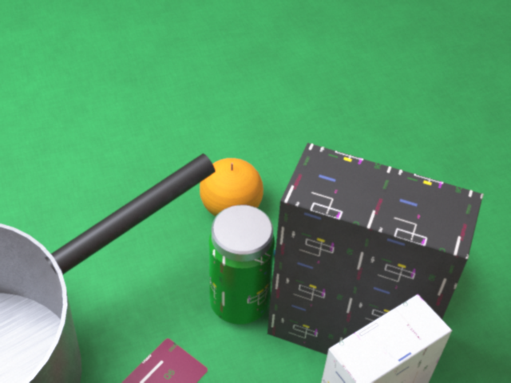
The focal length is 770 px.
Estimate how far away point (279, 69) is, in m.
1.023
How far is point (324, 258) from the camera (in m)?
0.636
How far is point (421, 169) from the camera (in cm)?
91.3
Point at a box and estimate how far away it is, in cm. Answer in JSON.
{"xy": [363, 246], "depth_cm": 60.5}
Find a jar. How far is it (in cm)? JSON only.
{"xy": [240, 264], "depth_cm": 68.5}
